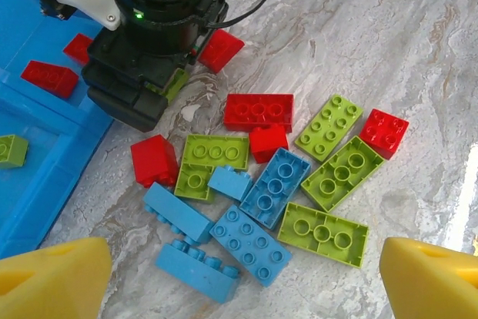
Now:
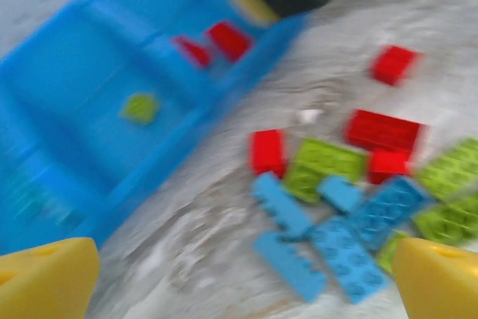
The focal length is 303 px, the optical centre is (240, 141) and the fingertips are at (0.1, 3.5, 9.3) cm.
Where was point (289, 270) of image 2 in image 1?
[199, 276]
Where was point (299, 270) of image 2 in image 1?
[209, 272]
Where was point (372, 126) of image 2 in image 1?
[247, 108]
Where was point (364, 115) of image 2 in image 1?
[238, 99]
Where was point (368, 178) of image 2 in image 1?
[253, 159]
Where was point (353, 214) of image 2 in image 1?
[247, 199]
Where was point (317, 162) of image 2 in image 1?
[204, 157]
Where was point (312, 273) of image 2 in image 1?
[221, 270]
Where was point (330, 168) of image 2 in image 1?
[218, 159]
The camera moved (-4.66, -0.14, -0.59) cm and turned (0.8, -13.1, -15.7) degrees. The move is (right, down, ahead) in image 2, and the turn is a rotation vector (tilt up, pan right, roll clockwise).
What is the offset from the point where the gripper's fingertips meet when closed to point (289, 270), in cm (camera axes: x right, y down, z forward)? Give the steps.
Match in image 1: (199, 276)
Lens distortion: small
With the camera's turn undone = (199, 276) rotated by (-0.8, 13.1, 15.7) degrees = (232, 272)
Disparity in x = 232 - 289 = -57 px
Pixels from centre = 232 - 240 = -8 px
Depth = (focal length * move right - pixels from centre * move ahead) / disparity = (303 * (-4.66) - (-8) * (-0.59)) / (-57) = (-1411.98 - 4.72) / (-57) = -1416.7 / (-57) = 24.9 cm
Right of the camera = (x - centre x) * depth / focal length = (289 - 240) * 24.9 / 303 = 4.0 cm
Down from the camera = (y - centre y) * depth / focal length = (270 - 141) * 24.9 / 303 = 10.6 cm
From the fingertips = (right, down, depth) - fingertips = (4.0, 10.6, 24.9) - (0.1, 3.5, 9.3) = (3.9, 7.1, 15.6) cm
Is that point where the fingertips would close? no
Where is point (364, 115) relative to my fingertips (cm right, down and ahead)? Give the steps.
Match in image 1: (238, 99)
Lens distortion: small
With the camera's turn undone = (238, 99) rotated by (-0.8, 13.1, 15.7) degrees = (319, 113)
Disparity in x = 319 - 364 = -45 px
Pixels from centre = 319 - 240 = 79 px
Depth = (focal length * move right - pixels from centre * move ahead) / disparity = (303 * (-4.66) - 79 * (-0.59)) / (-45) = (-1411.98 - (-46.61)) / (-45) = -1365.37 / (-45) = 30.3 cm
Right of the camera = (x - centre x) * depth / focal length = (364 - 240) * 30.3 / 303 = 12.4 cm
Down from the camera = (y - centre y) * depth / focal length = (115 - 141) * 30.3 / 303 = -2.6 cm
From the fingertips = (right, down, depth) - fingertips = (12.4, -2.6, 30.3) - (0.1, 3.5, 9.3) = (12.3, -6.1, 21.0) cm
Is that point where the fingertips would close? no
